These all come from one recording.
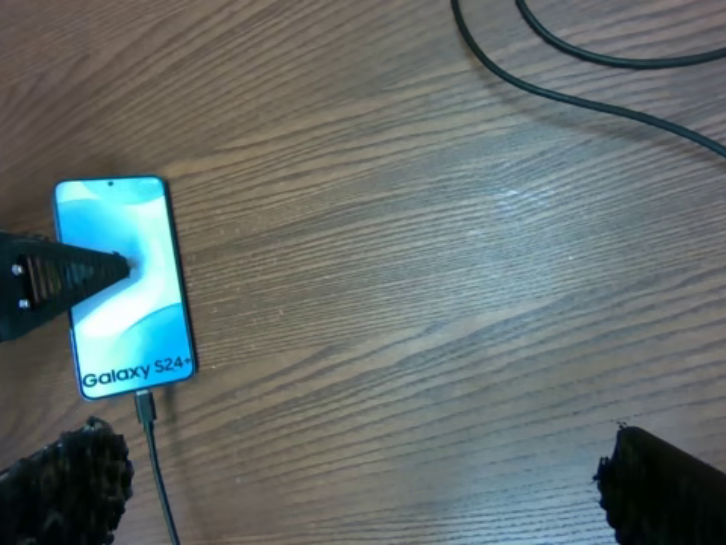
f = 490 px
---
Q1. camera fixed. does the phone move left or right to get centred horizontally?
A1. right

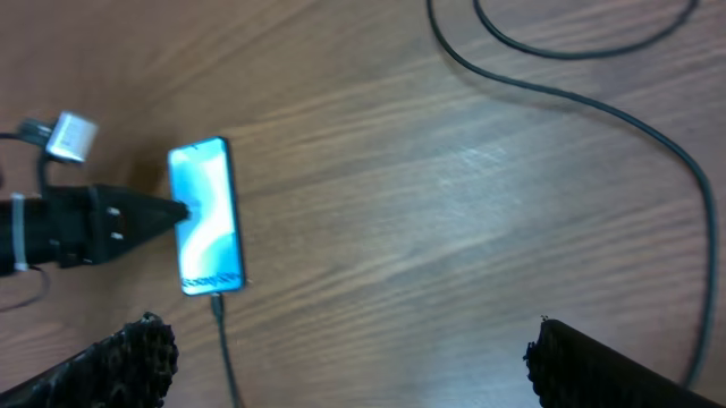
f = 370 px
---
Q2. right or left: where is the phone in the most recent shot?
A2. left

